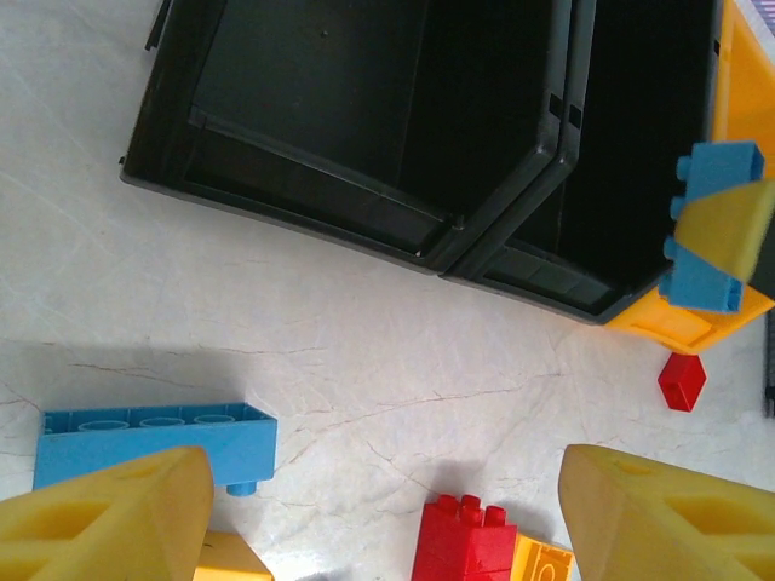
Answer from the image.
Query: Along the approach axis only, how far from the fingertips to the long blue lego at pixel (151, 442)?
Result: Approx. 0.032 metres
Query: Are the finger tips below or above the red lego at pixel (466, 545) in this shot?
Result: Above
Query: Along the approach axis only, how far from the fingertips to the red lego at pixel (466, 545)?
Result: Approx. 0.066 metres
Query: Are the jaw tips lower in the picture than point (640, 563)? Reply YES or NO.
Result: NO
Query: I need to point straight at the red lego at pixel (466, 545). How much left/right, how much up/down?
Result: 0.036 metres to the right and 0.113 metres down
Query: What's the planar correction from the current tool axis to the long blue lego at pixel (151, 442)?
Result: 0.064 metres to the left and 0.023 metres down
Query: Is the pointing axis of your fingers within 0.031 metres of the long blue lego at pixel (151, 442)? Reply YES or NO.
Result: NO
